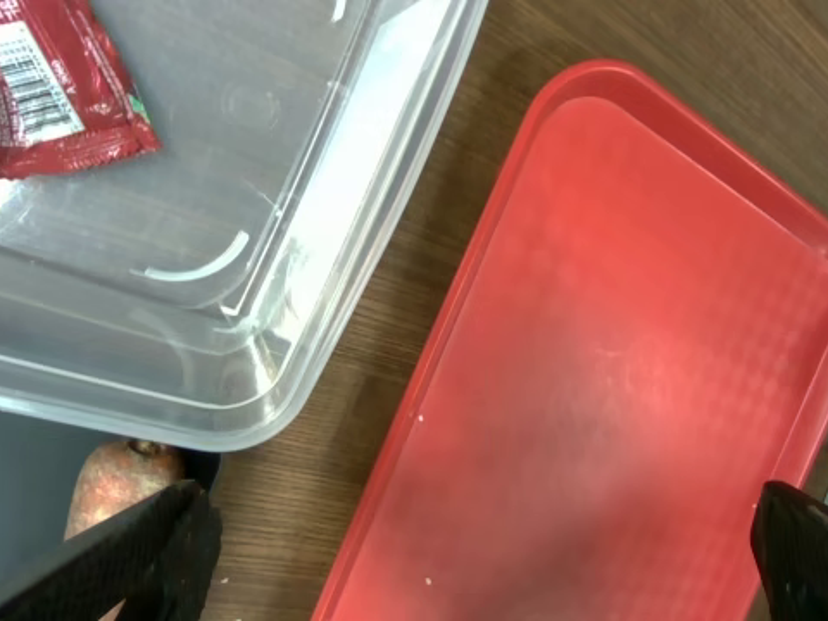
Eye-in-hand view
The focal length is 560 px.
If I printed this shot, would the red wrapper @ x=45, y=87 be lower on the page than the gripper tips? No.
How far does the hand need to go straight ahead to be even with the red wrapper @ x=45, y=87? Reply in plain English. To be level with the red wrapper @ x=45, y=87, the gripper must still advance 11.9 cm.
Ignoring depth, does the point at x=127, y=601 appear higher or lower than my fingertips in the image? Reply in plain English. The point at x=127, y=601 is lower in the image.
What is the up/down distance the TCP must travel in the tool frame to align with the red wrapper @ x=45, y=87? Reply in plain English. The up/down offset of the red wrapper @ x=45, y=87 from the tool axis, in the gripper frame, is 5.9 cm up.
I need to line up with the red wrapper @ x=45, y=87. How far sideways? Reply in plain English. Lining my fingers up with the red wrapper @ x=45, y=87 takes a sideways move of 13.9 cm left.
